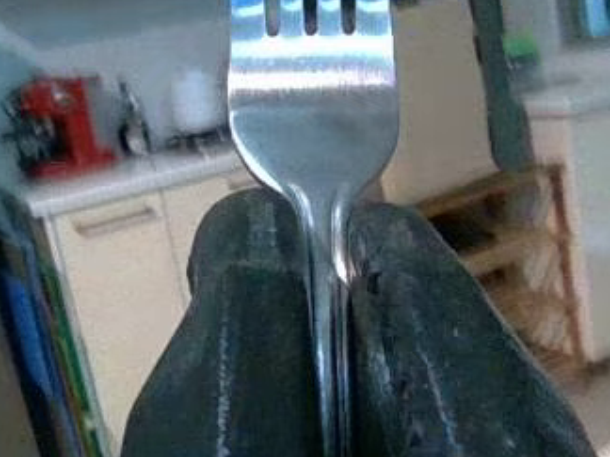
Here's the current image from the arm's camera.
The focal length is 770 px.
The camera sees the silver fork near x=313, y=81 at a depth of 11.1 cm.
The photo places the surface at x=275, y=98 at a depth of 11.1 cm.
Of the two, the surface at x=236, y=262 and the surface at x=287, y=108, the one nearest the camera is the surface at x=236, y=262.
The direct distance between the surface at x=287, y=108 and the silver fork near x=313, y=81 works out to 0.6 cm.
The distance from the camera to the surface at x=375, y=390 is 6.7 cm.
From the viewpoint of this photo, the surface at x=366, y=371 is 6.9 cm away.
